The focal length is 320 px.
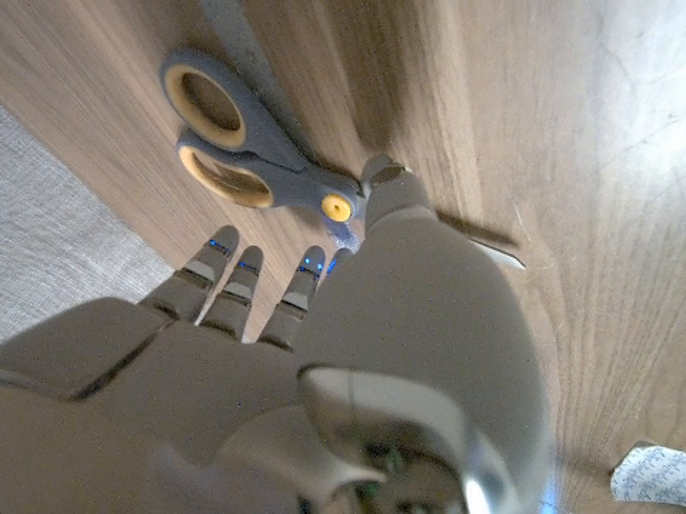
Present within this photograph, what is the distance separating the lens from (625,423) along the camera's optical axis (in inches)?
9.91

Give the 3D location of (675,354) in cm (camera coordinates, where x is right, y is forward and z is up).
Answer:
(17.3, 18.1, -4.8)

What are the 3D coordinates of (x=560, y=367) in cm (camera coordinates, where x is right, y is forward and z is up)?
(14.7, 22.9, -7.0)

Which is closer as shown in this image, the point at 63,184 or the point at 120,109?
the point at 120,109

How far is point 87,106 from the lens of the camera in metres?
0.202

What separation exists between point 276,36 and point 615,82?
11.6 cm

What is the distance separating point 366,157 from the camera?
15.6 cm

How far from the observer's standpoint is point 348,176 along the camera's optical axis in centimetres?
16.9

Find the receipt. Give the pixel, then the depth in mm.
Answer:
(673, 471), 278 mm

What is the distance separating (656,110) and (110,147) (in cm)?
29.8

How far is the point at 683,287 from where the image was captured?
5.89 inches

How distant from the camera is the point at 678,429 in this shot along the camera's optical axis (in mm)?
232

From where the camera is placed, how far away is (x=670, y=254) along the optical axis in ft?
0.461

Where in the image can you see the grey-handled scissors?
[242, 127]

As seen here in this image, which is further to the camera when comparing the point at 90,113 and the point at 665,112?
the point at 90,113

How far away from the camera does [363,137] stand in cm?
14.9

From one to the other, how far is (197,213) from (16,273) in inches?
6.61

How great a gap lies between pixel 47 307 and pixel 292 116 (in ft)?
0.956
